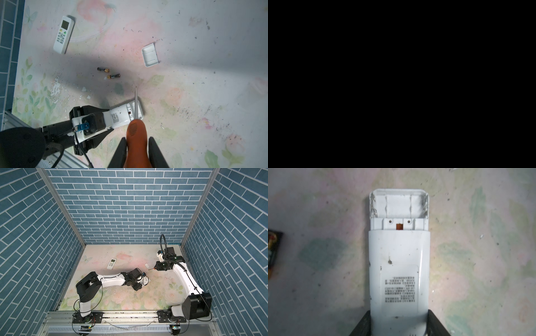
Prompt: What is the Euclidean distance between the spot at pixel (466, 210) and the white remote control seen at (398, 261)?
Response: 101 mm

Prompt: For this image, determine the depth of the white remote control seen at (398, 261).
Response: 78 mm

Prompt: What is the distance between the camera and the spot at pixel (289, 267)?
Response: 90 mm

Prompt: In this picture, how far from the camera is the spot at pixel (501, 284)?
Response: 116 mm

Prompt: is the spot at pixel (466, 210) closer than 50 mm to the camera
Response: nope

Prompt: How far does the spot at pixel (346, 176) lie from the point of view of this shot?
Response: 94 mm

